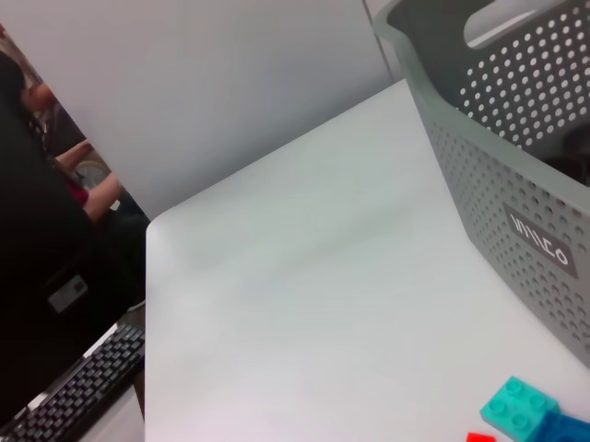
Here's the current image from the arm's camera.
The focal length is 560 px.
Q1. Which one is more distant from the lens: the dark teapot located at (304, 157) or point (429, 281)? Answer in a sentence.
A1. I don't see the dark teapot anywhere in the frame.

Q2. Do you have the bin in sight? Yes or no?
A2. Yes.

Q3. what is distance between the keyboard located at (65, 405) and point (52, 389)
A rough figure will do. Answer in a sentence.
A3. The estimated distance from point (52, 389) to the keyboard located at (65, 405) is 67 mm.

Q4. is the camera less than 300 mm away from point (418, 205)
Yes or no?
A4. No.

